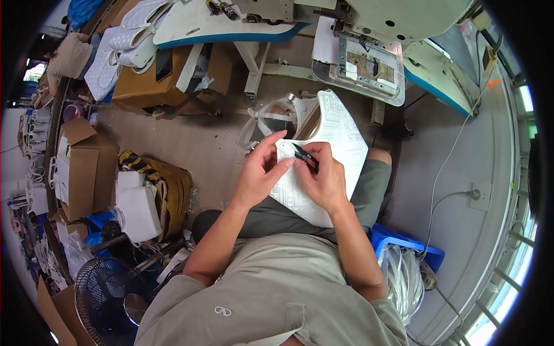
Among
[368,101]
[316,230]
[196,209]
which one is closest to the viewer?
[316,230]

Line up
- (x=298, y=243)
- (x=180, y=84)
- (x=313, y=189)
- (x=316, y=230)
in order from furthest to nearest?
(x=180, y=84)
(x=316, y=230)
(x=298, y=243)
(x=313, y=189)

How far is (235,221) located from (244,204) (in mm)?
43

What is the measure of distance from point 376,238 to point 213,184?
1.001 meters

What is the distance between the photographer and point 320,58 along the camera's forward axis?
0.224m

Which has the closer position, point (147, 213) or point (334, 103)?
point (334, 103)

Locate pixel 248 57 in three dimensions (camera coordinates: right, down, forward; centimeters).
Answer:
(-10.8, -59.4, 73.2)

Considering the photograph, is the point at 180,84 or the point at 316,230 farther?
the point at 180,84

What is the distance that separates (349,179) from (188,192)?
1023mm

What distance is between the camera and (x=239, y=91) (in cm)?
102.0

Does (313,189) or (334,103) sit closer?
(313,189)

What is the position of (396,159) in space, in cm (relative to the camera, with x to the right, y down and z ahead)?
(77.6, -11.8, 90.0)

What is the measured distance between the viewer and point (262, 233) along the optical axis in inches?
17.55

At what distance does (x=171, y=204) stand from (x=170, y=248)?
1.215 feet

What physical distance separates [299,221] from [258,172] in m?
0.207

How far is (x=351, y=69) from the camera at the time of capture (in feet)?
0.700

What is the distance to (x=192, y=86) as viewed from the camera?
75.0 cm

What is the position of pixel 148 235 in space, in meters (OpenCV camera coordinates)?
(-0.684, 0.321, 0.805)

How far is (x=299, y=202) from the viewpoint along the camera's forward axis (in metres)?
0.376

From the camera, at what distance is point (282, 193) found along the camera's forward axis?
1.185ft

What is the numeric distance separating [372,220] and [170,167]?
43.59 inches

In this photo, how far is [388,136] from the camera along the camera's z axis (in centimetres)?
87.7

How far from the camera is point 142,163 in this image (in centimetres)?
87.8
